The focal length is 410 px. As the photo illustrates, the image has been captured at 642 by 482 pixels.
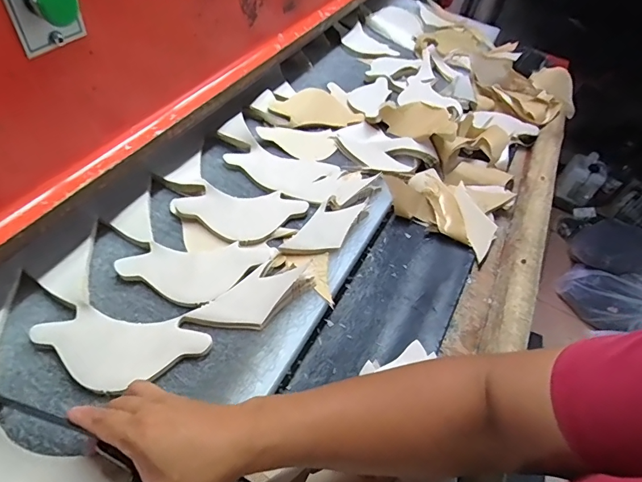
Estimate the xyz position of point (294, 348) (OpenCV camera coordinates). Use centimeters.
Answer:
(-2.9, 11.7, 44.6)

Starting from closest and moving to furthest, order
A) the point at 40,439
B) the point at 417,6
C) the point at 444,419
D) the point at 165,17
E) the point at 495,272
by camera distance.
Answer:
the point at 444,419, the point at 40,439, the point at 165,17, the point at 495,272, the point at 417,6

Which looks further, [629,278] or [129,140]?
[629,278]

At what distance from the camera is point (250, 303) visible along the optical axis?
45.3 centimetres

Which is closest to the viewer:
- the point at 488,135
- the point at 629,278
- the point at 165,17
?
the point at 165,17

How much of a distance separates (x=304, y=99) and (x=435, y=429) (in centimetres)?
54.1

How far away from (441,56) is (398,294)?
565mm

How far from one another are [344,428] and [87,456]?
222 millimetres

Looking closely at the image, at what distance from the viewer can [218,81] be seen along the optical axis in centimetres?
58.1

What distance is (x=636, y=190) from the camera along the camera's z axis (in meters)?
1.999

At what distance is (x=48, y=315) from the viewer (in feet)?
1.398

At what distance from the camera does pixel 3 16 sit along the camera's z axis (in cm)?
31.3

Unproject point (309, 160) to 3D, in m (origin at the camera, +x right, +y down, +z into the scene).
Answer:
(-0.017, -0.123, 0.626)

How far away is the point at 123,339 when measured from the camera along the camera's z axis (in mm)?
408

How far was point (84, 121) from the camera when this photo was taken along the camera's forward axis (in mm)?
446

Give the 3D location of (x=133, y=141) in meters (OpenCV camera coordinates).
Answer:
(-0.218, -0.115, 0.477)

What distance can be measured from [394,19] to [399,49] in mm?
98

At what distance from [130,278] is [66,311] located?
6.9 centimetres

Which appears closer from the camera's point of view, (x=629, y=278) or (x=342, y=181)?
(x=342, y=181)

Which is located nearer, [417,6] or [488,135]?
[488,135]

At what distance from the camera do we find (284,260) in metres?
0.514

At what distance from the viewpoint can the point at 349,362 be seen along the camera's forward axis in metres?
0.478

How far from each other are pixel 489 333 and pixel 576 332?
1.560 m
